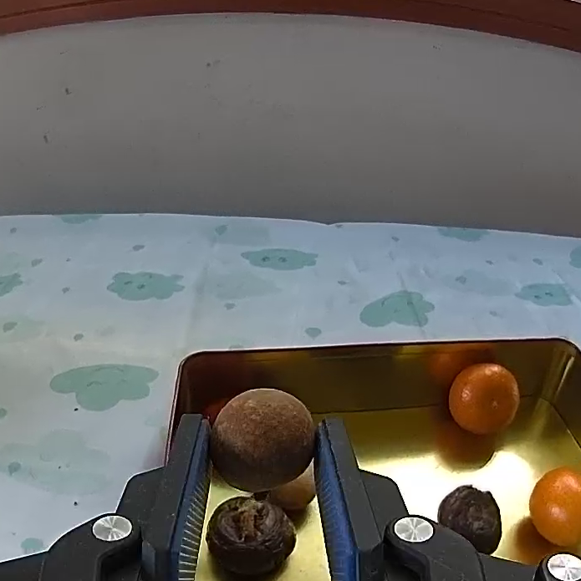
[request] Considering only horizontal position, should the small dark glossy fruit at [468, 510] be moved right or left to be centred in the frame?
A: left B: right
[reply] A
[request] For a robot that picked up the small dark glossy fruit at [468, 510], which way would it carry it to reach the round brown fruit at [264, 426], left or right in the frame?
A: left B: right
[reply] A
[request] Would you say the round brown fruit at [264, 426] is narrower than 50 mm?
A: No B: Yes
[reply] B
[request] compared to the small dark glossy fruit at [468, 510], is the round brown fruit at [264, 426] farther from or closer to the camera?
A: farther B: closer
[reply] B
